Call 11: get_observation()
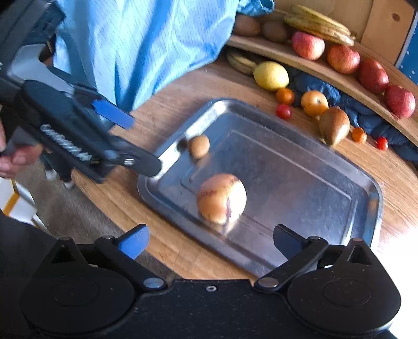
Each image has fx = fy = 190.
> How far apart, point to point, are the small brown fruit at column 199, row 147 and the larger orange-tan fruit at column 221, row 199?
Somewhere around 82 millimetres.
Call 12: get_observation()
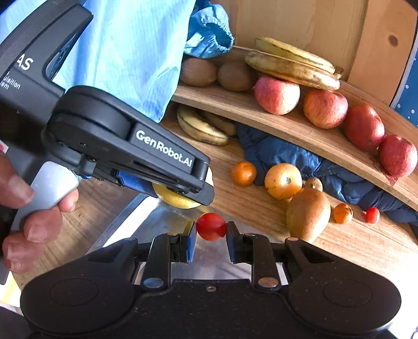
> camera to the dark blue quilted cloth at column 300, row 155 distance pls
240 millimetres or so.
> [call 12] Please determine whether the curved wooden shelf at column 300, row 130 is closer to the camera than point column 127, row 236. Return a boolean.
false
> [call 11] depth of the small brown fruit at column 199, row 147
Its depth is about 231 millimetres.
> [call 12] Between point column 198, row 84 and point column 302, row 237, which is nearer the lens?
Point column 302, row 237.
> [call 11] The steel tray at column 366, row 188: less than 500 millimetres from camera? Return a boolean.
true
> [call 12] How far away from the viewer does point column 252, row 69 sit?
About 263 millimetres.
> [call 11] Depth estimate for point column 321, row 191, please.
That's 226 millimetres.
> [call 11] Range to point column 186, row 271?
Roughly 180 millimetres from the viewpoint.
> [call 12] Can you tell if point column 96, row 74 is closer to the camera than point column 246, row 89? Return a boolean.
true
